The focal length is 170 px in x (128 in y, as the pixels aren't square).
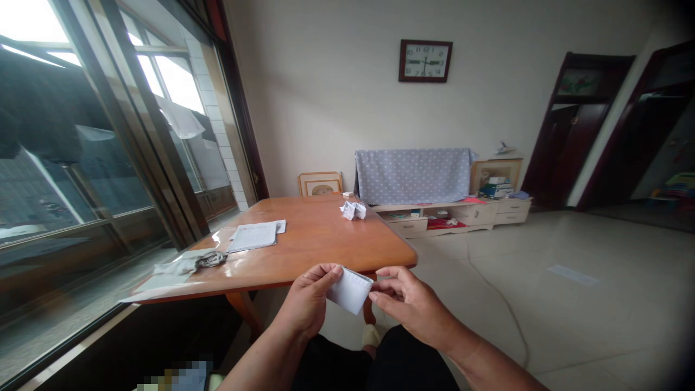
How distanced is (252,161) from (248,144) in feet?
0.645

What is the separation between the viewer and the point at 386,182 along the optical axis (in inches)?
74.90

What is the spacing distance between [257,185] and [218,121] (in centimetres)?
74.6

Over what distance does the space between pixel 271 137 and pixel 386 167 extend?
1.288m

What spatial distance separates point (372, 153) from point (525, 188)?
305.8 centimetres

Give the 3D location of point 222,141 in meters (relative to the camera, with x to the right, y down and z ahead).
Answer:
(-1.127, -0.696, 1.542)

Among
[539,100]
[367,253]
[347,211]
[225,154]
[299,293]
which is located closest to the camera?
[299,293]

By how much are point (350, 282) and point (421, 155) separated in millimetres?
1950

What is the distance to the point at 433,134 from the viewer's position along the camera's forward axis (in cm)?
204.4

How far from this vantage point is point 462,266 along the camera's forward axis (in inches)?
59.77

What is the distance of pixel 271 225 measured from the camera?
0.835 m

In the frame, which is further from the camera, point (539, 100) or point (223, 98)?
point (539, 100)

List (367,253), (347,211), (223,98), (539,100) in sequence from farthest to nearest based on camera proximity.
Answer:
(539,100), (223,98), (347,211), (367,253)

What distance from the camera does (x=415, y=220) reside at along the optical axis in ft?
5.375

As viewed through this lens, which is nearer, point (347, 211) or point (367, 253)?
point (367, 253)

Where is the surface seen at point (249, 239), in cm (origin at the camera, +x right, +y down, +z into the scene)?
(-40.4, 20.7, 69.9)

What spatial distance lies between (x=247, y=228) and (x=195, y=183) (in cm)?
332.1

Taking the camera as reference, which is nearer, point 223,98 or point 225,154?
point 223,98

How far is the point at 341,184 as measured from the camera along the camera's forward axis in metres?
2.030

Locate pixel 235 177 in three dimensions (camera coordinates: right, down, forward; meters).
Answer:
(-1.160, -0.315, 1.761)

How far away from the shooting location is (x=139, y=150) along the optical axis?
74.0 centimetres

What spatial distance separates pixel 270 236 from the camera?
716 mm

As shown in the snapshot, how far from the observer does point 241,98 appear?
56.04 inches
